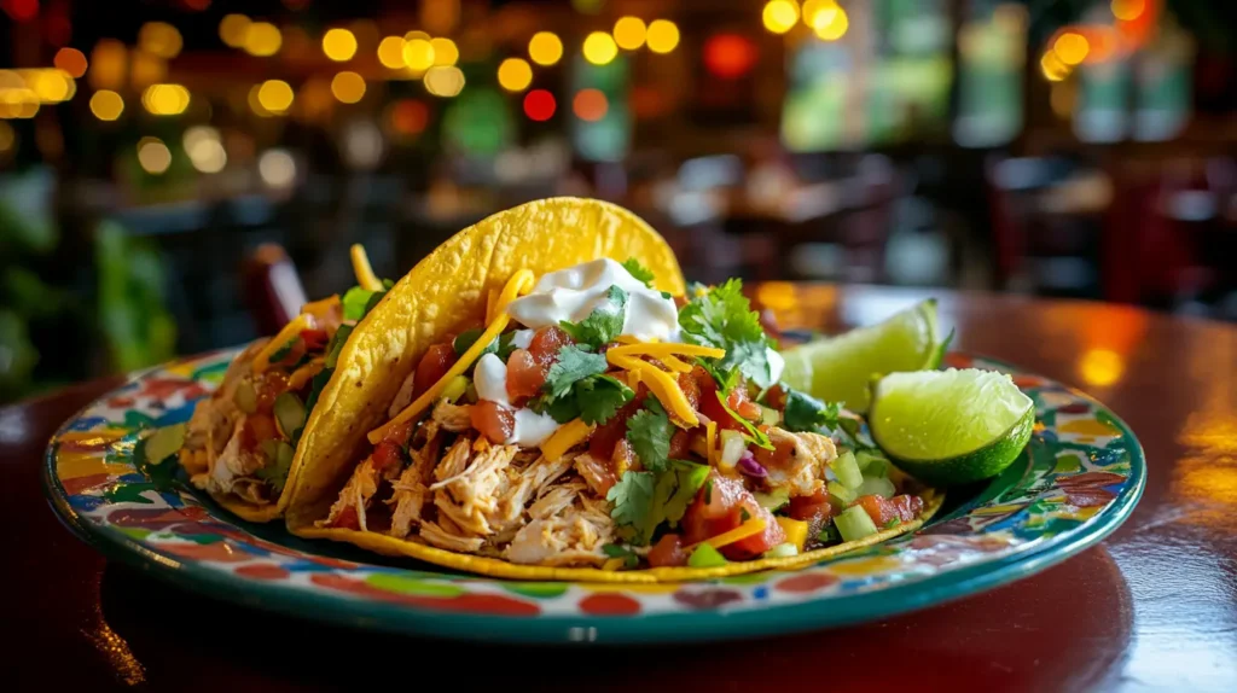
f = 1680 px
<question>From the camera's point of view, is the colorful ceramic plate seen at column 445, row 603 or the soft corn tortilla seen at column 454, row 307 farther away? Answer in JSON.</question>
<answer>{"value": "soft corn tortilla"}</answer>
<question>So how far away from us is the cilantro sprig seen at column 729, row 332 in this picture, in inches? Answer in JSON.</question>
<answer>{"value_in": 17.1}</answer>
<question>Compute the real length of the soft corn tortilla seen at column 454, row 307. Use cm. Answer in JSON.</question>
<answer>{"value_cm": 15.9}</answer>
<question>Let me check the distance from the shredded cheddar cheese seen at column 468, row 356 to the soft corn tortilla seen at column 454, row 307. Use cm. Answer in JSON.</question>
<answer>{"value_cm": 3.0}</answer>
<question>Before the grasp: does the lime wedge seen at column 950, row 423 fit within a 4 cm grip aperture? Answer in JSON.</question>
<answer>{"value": true}</answer>
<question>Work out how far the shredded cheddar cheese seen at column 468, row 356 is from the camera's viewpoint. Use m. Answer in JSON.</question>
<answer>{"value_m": 0.407}</answer>
